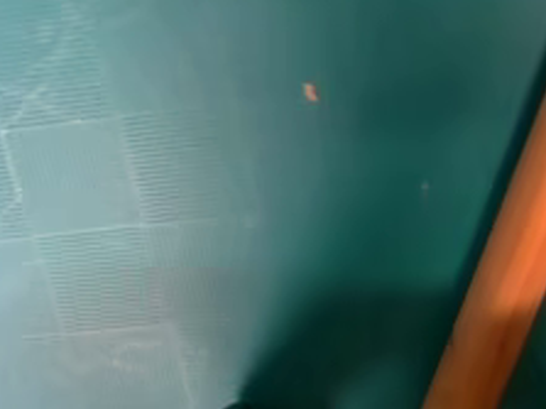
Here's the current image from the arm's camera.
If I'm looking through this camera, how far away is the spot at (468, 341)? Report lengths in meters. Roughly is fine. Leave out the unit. 0.09
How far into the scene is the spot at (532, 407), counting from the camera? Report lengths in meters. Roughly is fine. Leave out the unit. 0.09
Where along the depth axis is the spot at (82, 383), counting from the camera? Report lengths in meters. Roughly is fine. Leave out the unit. 0.10
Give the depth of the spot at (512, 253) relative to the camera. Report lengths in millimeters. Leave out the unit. 85
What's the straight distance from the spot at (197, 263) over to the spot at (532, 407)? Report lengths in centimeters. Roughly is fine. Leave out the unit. 4
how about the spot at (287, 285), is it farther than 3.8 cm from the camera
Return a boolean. True
